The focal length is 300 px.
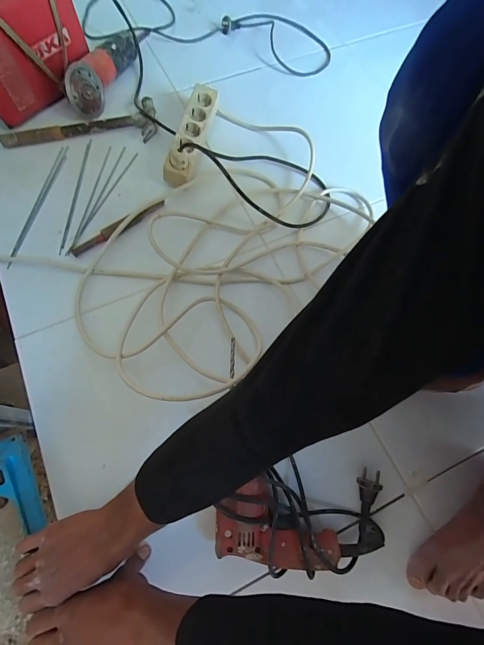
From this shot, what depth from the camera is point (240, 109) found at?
91.9 cm

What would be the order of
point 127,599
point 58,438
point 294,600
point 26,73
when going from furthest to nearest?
1. point 26,73
2. point 58,438
3. point 127,599
4. point 294,600

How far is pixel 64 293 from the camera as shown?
565 millimetres

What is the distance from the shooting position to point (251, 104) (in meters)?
0.902

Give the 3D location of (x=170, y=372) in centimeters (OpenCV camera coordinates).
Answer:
(-13.5, 9.7, 54.5)

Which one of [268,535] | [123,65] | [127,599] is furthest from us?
[123,65]

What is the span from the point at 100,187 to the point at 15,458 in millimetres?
579

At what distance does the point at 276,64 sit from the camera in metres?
0.846

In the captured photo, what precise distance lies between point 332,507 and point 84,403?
1.427 feet

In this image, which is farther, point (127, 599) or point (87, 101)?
point (87, 101)

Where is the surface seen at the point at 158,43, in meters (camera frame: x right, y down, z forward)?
(-0.233, -0.756, 0.869)

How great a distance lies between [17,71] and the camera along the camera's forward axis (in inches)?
26.55

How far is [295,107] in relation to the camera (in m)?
0.929

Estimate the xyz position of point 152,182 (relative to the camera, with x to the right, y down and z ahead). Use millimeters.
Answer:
(-201, -304, 678)

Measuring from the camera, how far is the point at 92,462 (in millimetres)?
452

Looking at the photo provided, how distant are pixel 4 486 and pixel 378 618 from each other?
45.6 cm

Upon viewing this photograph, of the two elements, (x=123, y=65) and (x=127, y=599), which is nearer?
(x=127, y=599)

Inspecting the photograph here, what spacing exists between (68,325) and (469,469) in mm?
721

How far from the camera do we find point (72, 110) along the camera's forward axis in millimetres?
734

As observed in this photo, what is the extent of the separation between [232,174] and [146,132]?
0.226 m

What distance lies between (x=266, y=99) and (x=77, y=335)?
0.822 m

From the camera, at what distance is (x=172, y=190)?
659 millimetres

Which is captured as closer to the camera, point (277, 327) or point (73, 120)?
point (277, 327)
